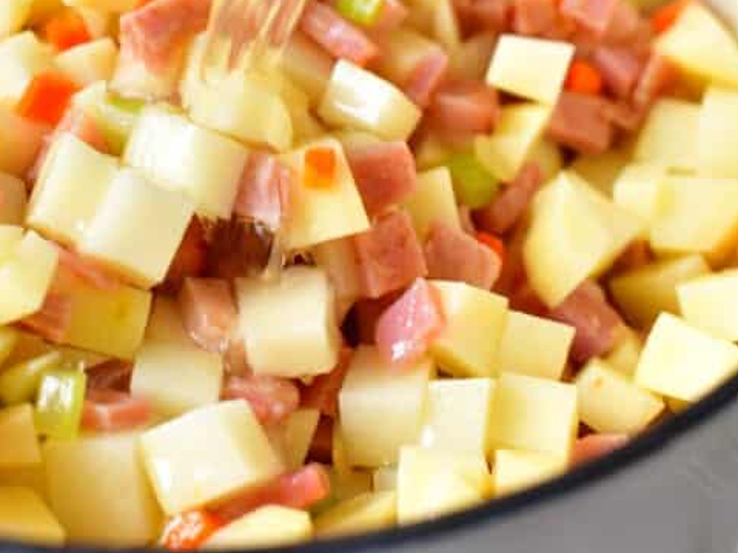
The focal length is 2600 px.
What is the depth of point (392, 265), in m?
0.411
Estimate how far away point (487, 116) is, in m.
0.449
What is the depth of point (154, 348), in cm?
40.2
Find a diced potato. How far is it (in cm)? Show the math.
Location: (207, 455)
Endpoints: (148, 475), (267, 436)
Apparent span = sqrt((267 - 148)**2 + (475 - 436)**2) = 125 px
Physical span ~ 1.8 cm
Depth = focal length * physical span / apparent span = 2600 * 1.8 / 125 = 37.4 cm
